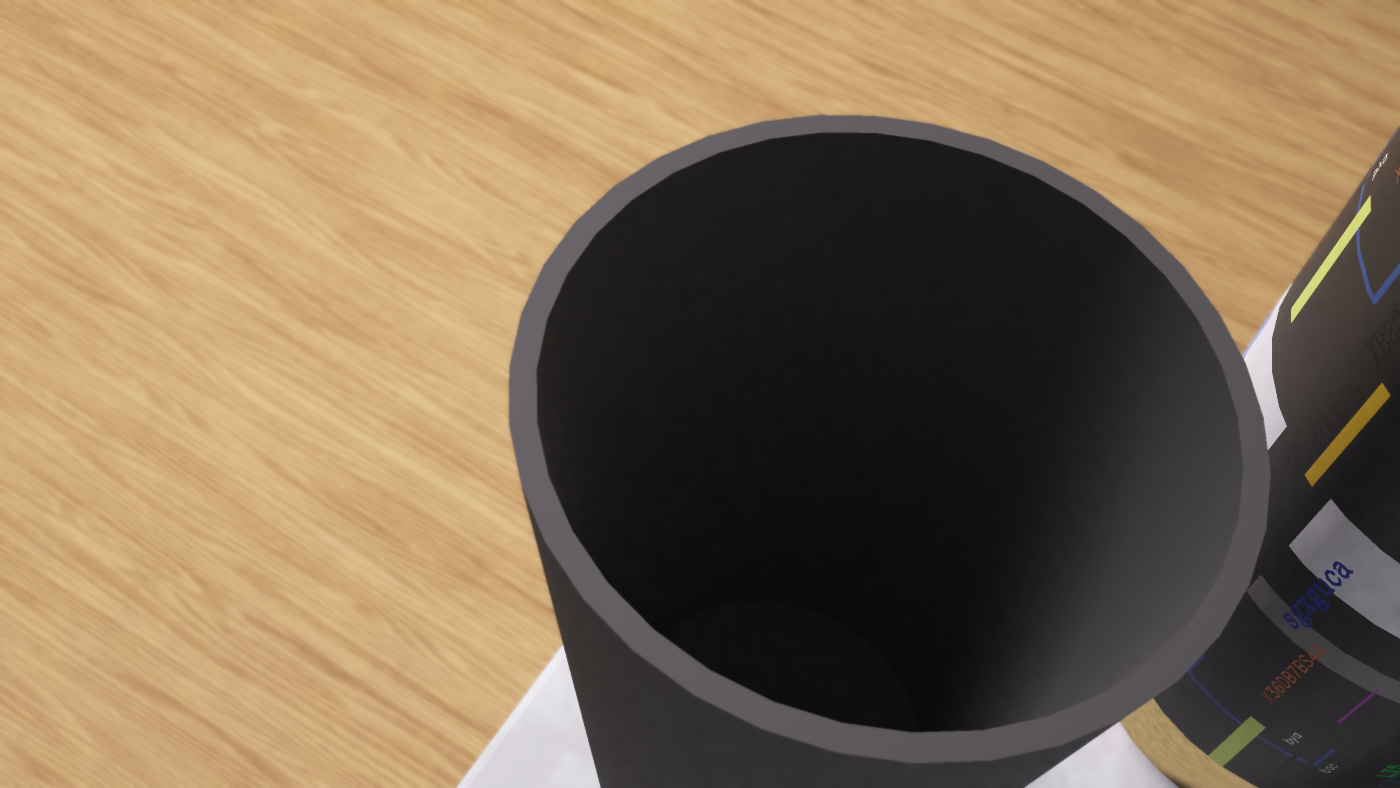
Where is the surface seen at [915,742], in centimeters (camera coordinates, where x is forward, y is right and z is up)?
(13.9, 2.0, -3.3)

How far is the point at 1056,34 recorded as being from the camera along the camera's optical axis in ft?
4.84

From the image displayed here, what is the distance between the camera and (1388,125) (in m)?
1.45

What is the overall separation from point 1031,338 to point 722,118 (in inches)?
47.35

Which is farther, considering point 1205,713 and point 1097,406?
point 1205,713

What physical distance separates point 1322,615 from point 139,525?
40.24 inches

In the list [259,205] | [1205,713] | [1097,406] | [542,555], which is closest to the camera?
[542,555]

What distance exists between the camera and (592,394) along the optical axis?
0.19 m

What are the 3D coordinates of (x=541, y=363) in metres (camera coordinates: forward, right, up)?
(0.162, -0.017, 0.003)

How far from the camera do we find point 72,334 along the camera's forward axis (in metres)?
1.18

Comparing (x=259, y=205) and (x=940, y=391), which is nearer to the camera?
(x=940, y=391)

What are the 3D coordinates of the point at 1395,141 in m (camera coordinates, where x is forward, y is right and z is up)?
(0.181, 0.085, 0.031)

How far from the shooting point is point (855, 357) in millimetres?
214

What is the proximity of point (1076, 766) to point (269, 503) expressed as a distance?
3.081ft

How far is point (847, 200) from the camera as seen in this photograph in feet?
0.63

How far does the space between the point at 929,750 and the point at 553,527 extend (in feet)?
0.14

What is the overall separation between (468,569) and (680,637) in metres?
0.86

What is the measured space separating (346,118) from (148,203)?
0.622 ft

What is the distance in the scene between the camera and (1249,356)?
0.713 feet

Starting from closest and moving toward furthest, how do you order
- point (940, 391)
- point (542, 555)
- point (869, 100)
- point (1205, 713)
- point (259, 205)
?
1. point (542, 555)
2. point (940, 391)
3. point (1205, 713)
4. point (259, 205)
5. point (869, 100)

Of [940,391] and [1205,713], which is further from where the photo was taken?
[1205,713]

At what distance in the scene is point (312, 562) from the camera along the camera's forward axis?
1.09 meters

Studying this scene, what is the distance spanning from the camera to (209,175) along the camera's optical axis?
4.207 ft
